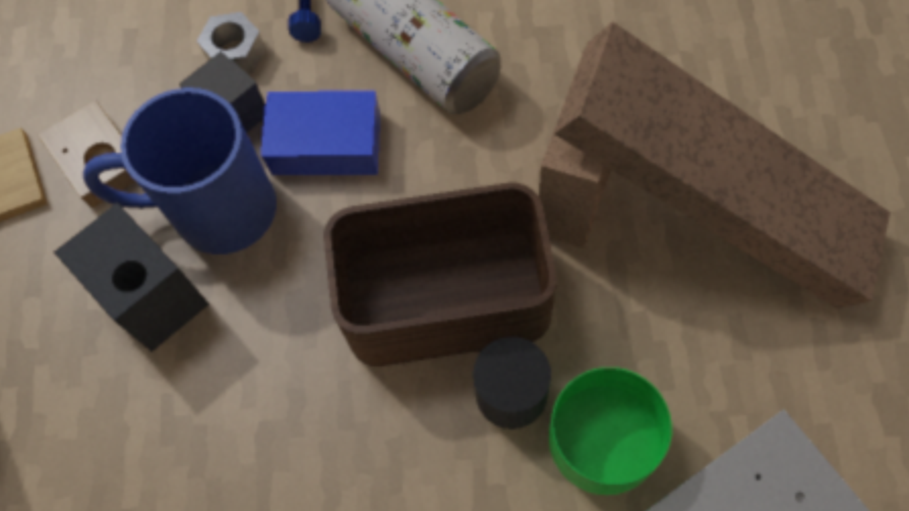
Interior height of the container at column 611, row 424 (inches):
1.4
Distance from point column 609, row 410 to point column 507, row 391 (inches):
3.0
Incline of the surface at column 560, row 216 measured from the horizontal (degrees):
90
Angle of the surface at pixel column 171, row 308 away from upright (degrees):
0
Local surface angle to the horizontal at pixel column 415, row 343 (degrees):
90
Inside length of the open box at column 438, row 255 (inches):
4.9
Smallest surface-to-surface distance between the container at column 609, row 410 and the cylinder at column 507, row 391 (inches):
0.3
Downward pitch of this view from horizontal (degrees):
65
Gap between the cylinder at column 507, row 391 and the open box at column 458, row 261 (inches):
0.3
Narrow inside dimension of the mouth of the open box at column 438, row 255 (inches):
2.9
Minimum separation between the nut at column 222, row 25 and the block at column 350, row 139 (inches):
1.6
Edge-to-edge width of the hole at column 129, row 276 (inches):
0.8
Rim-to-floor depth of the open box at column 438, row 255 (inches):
2.4
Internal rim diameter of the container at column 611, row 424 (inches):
2.7
